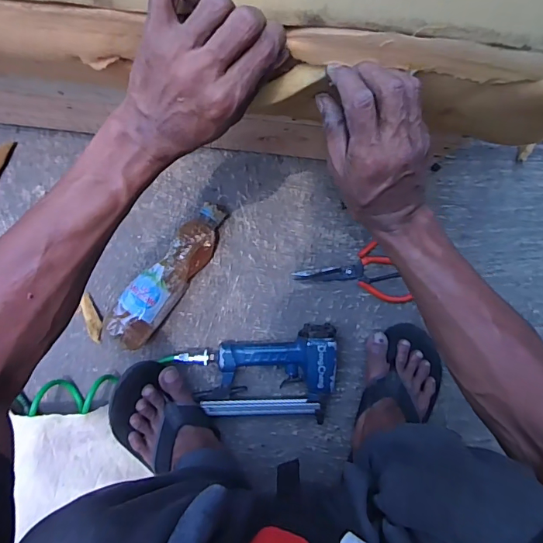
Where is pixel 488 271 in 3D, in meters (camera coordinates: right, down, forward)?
(0.344, -0.001, 0.698)

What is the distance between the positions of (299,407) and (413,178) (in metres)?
0.404

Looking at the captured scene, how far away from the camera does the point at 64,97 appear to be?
0.510 meters

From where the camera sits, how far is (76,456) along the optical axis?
59.7cm

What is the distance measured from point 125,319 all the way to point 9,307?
0.915ft

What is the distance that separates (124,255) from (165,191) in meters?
0.112

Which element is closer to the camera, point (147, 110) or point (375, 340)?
point (147, 110)

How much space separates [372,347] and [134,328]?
34.6cm

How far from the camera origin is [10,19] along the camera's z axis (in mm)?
322

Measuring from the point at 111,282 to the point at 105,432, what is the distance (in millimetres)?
207

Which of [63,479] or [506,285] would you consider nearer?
[63,479]

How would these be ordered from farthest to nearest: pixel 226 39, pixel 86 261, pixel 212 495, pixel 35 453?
pixel 35 453 > pixel 86 261 > pixel 212 495 > pixel 226 39

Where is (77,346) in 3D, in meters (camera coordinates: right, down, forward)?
(-0.281, 0.109, 0.634)

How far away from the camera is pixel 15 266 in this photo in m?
0.312

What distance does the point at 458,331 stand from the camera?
0.377m

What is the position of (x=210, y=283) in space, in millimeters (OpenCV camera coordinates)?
(-92, 18, 660)

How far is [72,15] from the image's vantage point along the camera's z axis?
319 mm

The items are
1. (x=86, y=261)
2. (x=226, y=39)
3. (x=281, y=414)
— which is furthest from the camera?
(x=281, y=414)

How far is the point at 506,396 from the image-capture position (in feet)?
1.163

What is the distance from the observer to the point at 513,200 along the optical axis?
2.294 feet

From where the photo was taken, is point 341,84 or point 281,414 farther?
point 281,414

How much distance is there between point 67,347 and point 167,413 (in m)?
0.176

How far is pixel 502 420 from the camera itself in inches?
14.35
